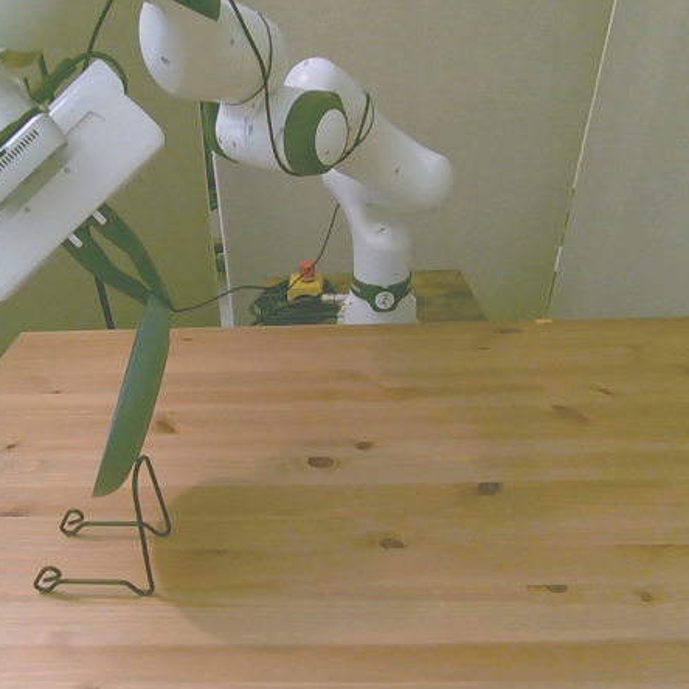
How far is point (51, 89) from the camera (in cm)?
47.5
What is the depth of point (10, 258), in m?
0.49
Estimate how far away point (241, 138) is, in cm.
80.8
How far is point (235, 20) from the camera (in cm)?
67.9
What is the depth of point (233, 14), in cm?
67.9
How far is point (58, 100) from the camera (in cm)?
46.6
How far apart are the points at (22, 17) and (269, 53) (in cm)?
34.3
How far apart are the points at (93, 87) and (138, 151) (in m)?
0.06
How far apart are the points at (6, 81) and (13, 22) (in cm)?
5.9
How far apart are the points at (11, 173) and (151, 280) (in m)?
0.13
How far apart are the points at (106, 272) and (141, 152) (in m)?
0.10
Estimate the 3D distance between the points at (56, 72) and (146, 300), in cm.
18.8
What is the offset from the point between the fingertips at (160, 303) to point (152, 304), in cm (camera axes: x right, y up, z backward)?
-0.4, -0.3, 1.1
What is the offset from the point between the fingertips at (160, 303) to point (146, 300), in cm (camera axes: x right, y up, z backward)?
-0.9, 0.1, 1.3
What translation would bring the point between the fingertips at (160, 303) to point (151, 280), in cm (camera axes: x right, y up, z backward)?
-0.4, 1.8, 1.7
